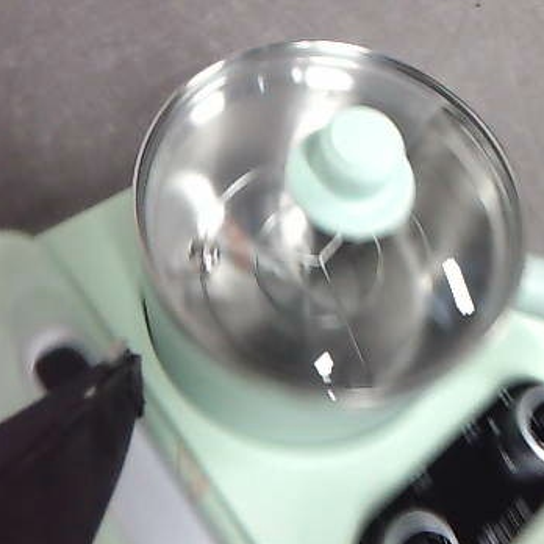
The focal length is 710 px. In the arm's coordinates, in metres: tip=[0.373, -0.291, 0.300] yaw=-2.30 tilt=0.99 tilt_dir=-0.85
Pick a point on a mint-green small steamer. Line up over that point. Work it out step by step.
Mint-green small steamer: pixel (221, 397)
Spot straight below the gripper: below the image
Offset right in the image ≈ -0.031 m
Offset up in the image ≈ 0.050 m
Image right, in the arm's axes = (cos(yaw), sin(yaw)) = (cos(-2.30), sin(-2.30)) = (-0.666, -0.746)
Image up, in the arm's axes = (-sin(yaw), cos(yaw)) = (0.746, -0.666)
Move = offset right × image right + offset up × image up = -0.031 × (-0.666, -0.746) + 0.050 × (0.746, -0.666) = (0.058, -0.010) m
Goal = tip + move = (0.373, -0.291) + (0.058, -0.010) = (0.431, -0.301) m
Length of the move = √(0.058² + (-0.010)²) = 0.059 m
Lined up before the move (within 0.02 m)? 0.059 ≥ 0.02, so no
